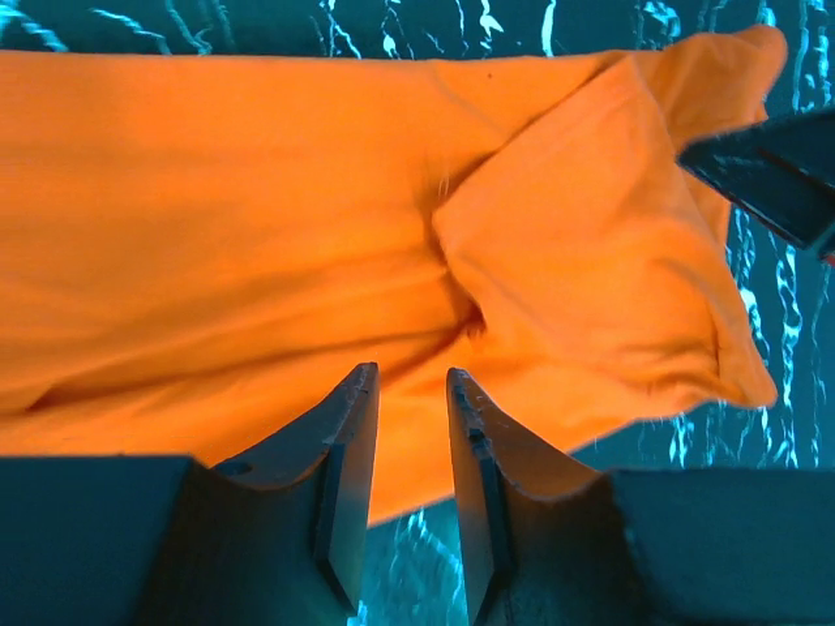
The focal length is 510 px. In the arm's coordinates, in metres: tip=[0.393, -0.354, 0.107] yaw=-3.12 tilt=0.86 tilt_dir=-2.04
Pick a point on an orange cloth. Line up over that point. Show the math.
Orange cloth: at (230, 231)
Where the gripper would land: (319, 336)
Error right in the image ~ -0.036 m
Error up in the image ~ 0.046 m
Image right, in the arm's axes = (cos(yaw), sin(yaw)) = (cos(-3.12), sin(-3.12)) = (-1.000, -0.022)
Image up, in the arm's axes = (-sin(yaw), cos(yaw)) = (0.022, -1.000)
Move = error right * image right + error up * image up = -0.036 * (-1.000, -0.022) + 0.046 * (0.022, -1.000) = (0.037, -0.045) m
Target = tip + move = (0.393, -0.354) + (0.037, -0.045) = (0.430, -0.399) m
Length of the move = sqrt(0.037**2 + (-0.045)**2) = 0.058 m
Lined up before moving (within 0.02 m)? 0.058 >= 0.02, so no
